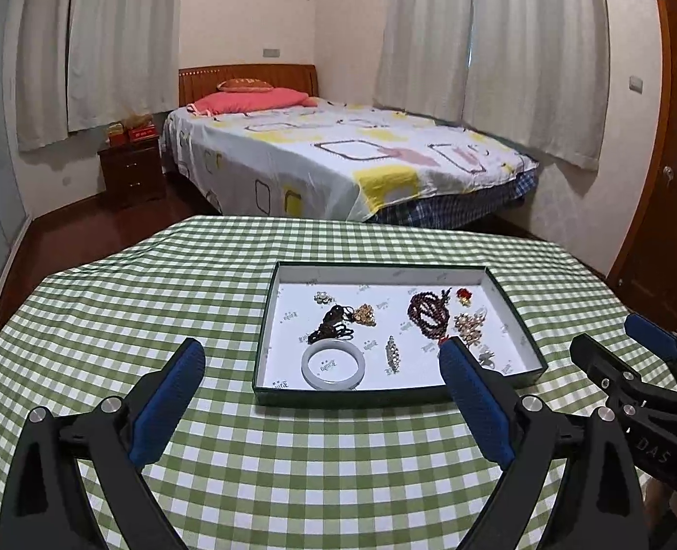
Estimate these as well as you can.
[request] Is the spot at <517, 415> nearer than 0.1m to the camera or not?
[reply] yes
[request] How far into the scene is the spot at <158, 85>, counting from the camera in metres? Leave out the unit.
[reply] 1.62
[request] Could you check if the spot at <249, 200> is closer to the camera than 2.4m?
[reply] yes
[request] In terms of distance to the camera, which is greater: the spot at <214, 187> or the spot at <141, 219>?
[reply] spot at <141, 219>
[request] Would the spot at <570, 162> be farther from the viewpoint than the spot at <150, 162>?
[reply] no
[request] The spot at <570, 162> is how far from the spot at <214, 187> in metres? Leave out the unit.
[reply] 1.90
[request] If I drew a straight line from the spot at <150, 162> to the spot at <158, 85>, how long would it be in metres? Leave out the unit.
[reply] 0.63
[request] I'm wondering how far the spot at <141, 219> is from the spot at <249, 200>. [metres] Leave out the unit.
[reply] 1.11
